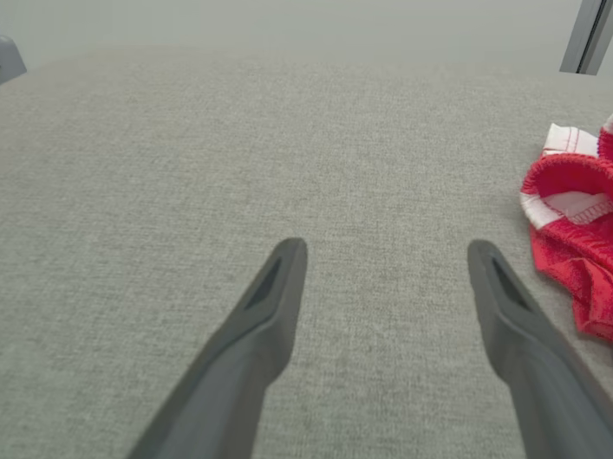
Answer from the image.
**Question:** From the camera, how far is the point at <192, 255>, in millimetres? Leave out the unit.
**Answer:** 203

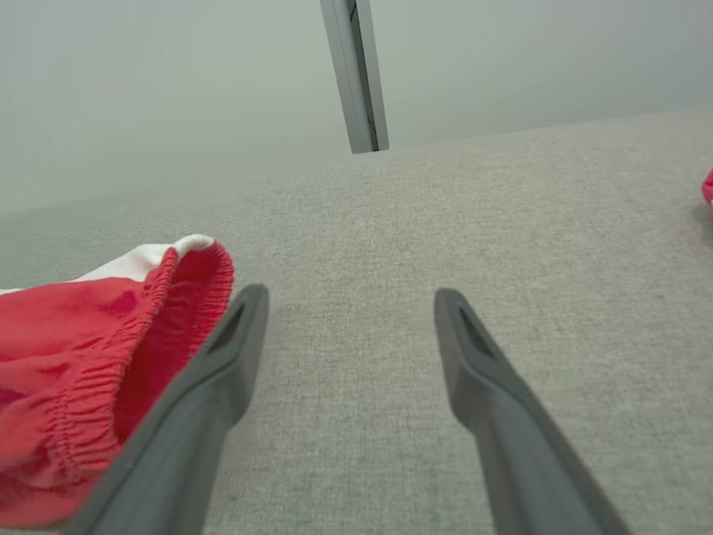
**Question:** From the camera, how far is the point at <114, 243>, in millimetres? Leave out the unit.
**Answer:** 332

